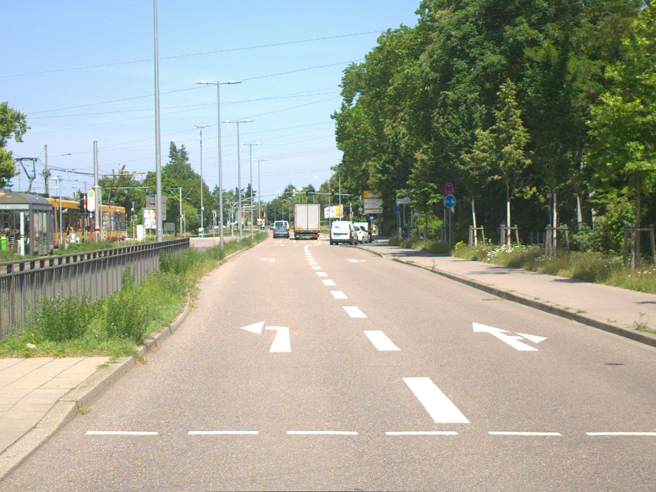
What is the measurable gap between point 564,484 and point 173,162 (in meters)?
34.3

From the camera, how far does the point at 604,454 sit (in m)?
9.32

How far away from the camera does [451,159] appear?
70.2 metres

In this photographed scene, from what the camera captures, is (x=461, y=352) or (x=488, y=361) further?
(x=461, y=352)

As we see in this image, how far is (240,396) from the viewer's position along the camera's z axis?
12.1 meters

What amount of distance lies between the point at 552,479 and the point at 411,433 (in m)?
1.74

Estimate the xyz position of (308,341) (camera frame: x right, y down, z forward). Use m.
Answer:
(-0.24, 1.20, 17.82)

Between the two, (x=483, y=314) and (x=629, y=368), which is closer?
(x=629, y=368)

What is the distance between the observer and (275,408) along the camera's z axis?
1140 cm

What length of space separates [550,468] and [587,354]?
7682mm

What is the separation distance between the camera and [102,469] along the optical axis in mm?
8533

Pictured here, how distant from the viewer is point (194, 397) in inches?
478

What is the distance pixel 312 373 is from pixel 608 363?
3.42 metres

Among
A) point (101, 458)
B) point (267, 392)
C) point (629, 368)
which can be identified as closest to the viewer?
point (101, 458)

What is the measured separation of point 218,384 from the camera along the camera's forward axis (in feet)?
42.8

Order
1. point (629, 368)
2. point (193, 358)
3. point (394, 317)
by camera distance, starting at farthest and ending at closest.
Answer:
1. point (394, 317)
2. point (193, 358)
3. point (629, 368)

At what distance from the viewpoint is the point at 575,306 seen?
23.7 metres

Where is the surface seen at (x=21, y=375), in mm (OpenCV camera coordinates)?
(-2813, 1180, 12844)

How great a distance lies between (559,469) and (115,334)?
27.6 ft

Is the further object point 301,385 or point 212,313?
point 212,313

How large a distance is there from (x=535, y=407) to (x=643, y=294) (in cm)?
1594

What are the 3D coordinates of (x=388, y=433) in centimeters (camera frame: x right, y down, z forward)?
(43, 133, 1007)

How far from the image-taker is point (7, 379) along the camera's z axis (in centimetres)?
1248
